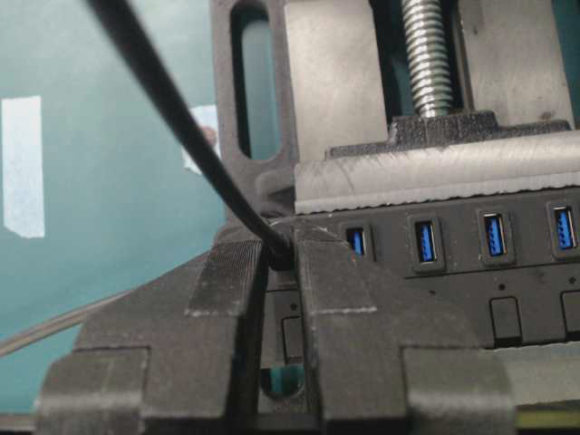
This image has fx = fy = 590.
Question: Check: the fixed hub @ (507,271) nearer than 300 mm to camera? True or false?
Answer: true

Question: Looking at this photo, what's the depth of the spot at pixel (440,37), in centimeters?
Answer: Roughly 20.3 cm from the viewpoint.

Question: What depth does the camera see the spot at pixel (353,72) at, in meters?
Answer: I'd estimate 0.217 m.

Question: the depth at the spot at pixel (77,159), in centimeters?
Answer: About 25.1 cm from the camera.

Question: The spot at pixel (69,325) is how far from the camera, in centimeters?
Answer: 20.0 cm or so.

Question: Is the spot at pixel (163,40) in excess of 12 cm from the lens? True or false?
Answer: true

